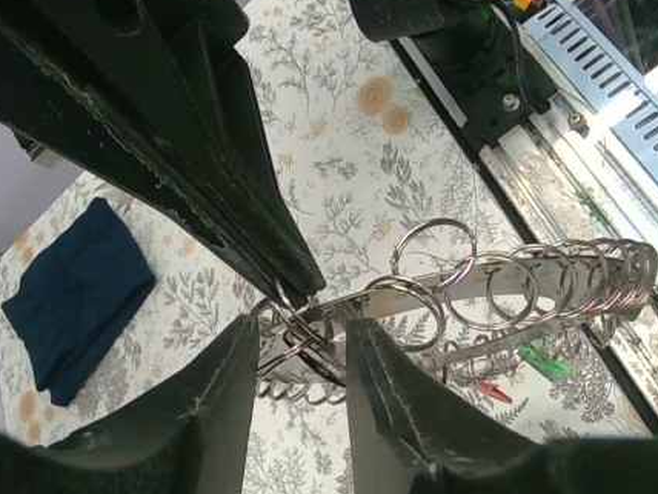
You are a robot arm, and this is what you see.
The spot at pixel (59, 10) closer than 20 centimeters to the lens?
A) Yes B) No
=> A) Yes
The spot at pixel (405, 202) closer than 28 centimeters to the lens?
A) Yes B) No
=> B) No
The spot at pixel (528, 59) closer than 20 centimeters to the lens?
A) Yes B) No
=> B) No
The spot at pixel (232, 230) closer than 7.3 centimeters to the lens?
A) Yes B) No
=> B) No
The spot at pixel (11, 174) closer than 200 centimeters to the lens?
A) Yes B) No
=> A) Yes
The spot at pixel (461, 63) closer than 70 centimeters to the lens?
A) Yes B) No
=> A) Yes
